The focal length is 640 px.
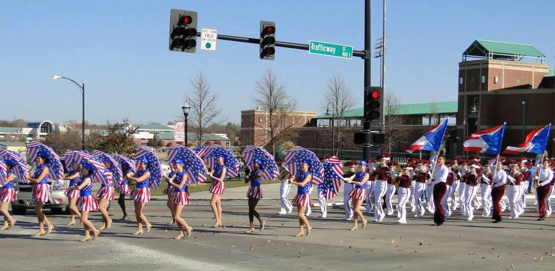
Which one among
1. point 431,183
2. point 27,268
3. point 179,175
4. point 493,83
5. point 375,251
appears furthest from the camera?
point 493,83

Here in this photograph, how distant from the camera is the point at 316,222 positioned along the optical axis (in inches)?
661

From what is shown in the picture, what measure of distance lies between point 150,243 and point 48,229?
2696 millimetres

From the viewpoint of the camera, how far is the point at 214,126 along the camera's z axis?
160 ft

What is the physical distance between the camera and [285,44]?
17594mm

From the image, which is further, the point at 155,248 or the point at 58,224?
the point at 58,224

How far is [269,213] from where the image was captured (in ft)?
63.4

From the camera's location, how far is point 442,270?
31.8 ft

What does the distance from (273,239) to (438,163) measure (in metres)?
5.13

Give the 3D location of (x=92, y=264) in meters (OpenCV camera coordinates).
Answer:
(-2.92, 2.04, 10.03)

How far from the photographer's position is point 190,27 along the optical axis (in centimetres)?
1584

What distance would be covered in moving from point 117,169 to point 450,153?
68.8 meters

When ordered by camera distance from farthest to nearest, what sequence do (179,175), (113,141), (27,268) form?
(113,141)
(179,175)
(27,268)

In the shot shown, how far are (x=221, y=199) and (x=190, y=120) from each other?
726 inches

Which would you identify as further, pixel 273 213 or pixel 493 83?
pixel 493 83

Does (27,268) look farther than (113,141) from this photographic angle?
No

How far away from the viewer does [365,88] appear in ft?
58.7

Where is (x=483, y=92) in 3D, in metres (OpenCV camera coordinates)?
(25.32, -5.31, 78.00)

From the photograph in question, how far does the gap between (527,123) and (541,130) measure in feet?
191

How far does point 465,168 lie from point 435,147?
206 centimetres

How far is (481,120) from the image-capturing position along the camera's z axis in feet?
257

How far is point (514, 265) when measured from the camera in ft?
33.4

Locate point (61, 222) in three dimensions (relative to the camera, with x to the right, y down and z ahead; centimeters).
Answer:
(-559, 224, 1647)
